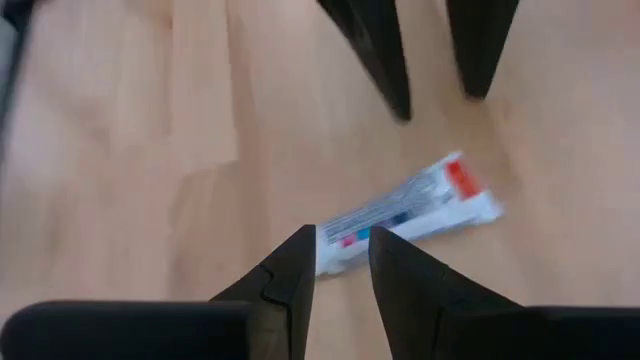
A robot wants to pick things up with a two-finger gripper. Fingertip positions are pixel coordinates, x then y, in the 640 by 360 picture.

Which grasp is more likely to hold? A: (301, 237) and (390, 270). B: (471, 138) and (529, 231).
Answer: A

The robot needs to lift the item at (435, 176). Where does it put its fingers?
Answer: [[381, 170], [421, 268]]

